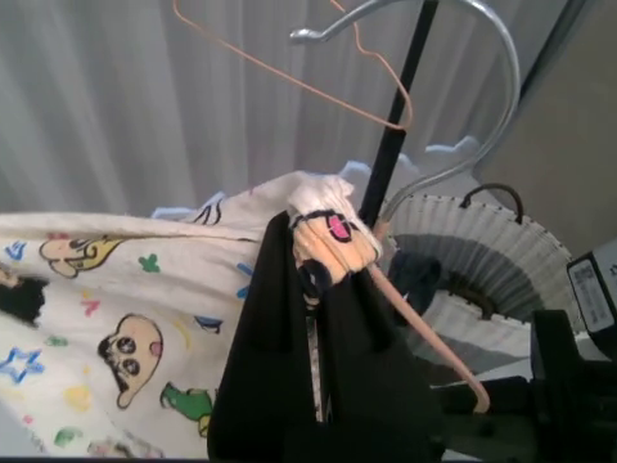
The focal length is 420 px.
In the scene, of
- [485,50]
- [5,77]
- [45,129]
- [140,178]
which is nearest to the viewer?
[5,77]

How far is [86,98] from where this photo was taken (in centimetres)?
106.6

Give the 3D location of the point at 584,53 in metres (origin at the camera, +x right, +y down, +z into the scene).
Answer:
(0.879, -0.573, 1.426)

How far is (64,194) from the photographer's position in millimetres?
1262

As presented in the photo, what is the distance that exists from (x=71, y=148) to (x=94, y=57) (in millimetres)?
296

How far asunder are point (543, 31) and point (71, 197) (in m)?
1.79

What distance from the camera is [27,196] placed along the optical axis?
1.22 metres

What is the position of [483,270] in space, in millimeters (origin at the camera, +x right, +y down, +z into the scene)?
(489, 111, 1221)

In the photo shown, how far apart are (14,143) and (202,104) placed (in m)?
0.54

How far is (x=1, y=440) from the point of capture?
39.29 inches

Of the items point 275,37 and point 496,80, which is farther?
point 496,80

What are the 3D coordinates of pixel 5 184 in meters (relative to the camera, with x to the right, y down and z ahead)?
(-0.906, -0.141, 1.155)

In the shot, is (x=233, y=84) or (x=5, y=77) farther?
(x=233, y=84)

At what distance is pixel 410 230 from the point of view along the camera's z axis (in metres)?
1.18

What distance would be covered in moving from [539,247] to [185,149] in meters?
1.04

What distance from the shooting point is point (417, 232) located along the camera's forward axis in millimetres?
1188

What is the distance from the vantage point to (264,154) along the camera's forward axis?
1.49 meters

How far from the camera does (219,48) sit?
113.4 centimetres

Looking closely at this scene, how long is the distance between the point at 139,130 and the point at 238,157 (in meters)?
0.35

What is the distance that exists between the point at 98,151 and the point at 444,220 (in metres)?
1.01

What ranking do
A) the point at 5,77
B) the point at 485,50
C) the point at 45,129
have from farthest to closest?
the point at 485,50
the point at 45,129
the point at 5,77

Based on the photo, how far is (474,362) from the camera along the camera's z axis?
1.06 meters

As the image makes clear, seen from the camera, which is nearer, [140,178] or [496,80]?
[140,178]
